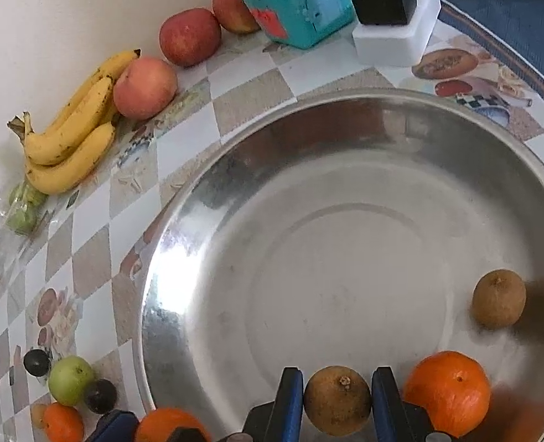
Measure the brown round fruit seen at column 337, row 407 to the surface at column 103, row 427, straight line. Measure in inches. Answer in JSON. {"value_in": 3.8}
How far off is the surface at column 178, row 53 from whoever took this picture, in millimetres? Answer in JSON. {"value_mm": 350}
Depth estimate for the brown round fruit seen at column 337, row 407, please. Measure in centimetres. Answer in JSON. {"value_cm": 10.3}
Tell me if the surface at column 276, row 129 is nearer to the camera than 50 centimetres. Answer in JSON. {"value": true}
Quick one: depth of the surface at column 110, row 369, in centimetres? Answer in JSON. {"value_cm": 22.7}
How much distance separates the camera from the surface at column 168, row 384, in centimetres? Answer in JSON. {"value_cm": 16.8}
